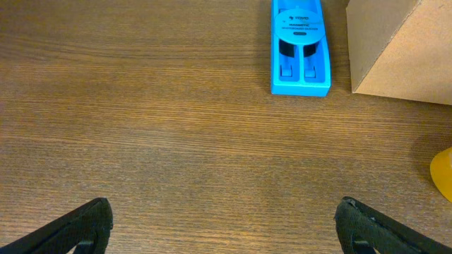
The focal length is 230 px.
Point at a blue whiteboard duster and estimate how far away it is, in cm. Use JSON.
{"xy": [300, 53], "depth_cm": 22.2}
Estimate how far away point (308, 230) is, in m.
0.169
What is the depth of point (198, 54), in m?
0.261
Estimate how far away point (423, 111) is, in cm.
21.1
